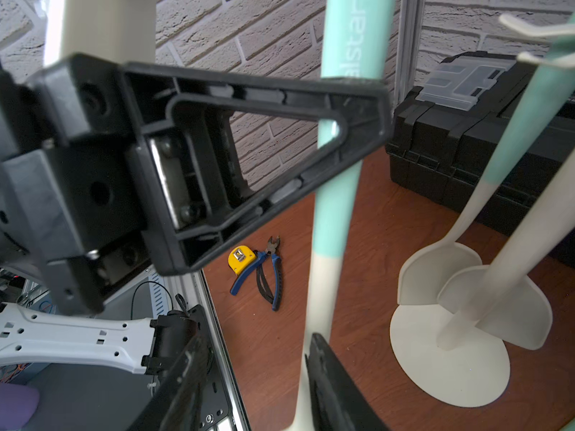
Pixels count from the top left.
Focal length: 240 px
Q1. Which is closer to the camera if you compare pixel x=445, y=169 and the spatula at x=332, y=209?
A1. spatula at x=332, y=209

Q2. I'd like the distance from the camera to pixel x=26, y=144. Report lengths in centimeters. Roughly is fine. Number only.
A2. 7

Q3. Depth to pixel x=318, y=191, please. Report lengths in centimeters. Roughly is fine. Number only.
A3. 8

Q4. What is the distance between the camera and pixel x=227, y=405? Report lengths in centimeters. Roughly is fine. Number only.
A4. 39

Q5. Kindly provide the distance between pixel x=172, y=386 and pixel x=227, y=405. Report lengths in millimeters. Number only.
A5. 417

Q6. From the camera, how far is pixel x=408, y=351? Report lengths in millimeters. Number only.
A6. 394

